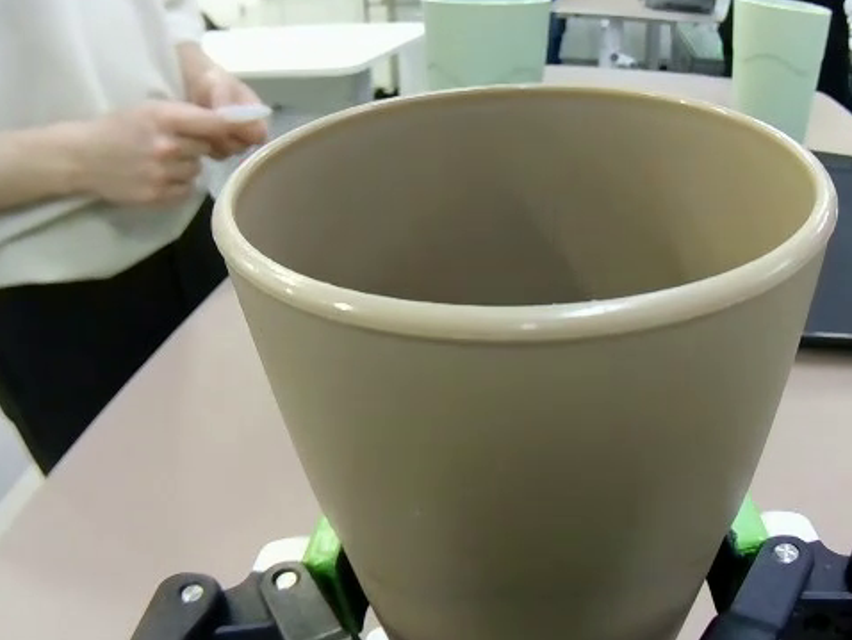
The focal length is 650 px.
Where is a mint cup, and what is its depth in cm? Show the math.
Pixel: (485, 34)
Edge pixels: (426, 41), (547, 32)
Size in pixels = √((547 - 426)² + (41 - 32)²) = 121 px
Actual size ≈ 7.8 cm
Distance from the camera = focal length · actual size / size in pixels = 650 · 7.8 / 121 = 41.9 cm
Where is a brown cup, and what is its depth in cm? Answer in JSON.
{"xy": [557, 516], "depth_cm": 6.7}
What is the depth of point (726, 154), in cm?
10.0
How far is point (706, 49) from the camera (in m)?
2.279
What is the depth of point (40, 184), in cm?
39.8
